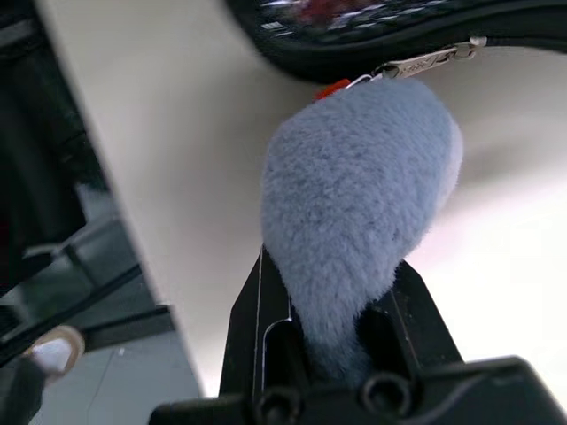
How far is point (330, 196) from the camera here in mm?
61

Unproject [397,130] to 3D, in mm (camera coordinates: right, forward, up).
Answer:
(22, 65, 15)

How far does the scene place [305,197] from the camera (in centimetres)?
6.3

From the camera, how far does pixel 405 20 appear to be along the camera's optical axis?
0.10m

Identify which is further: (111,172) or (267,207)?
(111,172)

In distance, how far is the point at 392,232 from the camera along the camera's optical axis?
60 mm

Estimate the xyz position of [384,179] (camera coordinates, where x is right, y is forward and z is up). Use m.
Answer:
(0.018, 0.061, 0.006)

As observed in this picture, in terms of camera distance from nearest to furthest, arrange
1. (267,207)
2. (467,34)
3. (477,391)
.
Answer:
1. (477,391)
2. (267,207)
3. (467,34)

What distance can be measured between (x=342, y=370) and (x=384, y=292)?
0.01m

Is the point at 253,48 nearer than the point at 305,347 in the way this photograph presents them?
No

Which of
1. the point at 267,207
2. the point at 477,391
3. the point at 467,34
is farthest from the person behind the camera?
the point at 467,34

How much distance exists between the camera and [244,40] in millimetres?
121

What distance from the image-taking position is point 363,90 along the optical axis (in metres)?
0.07

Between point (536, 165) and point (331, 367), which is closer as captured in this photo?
point (331, 367)

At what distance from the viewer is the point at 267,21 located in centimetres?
11.2

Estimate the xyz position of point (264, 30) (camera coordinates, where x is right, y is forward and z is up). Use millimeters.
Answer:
(-5, 114, 59)

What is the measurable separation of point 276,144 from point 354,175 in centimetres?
1.9

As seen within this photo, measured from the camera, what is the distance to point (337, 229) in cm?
6.0

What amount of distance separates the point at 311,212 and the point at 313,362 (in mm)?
26

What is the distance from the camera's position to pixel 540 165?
5.20 inches

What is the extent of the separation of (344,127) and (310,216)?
0.73 inches

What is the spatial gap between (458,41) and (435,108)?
0.05 metres
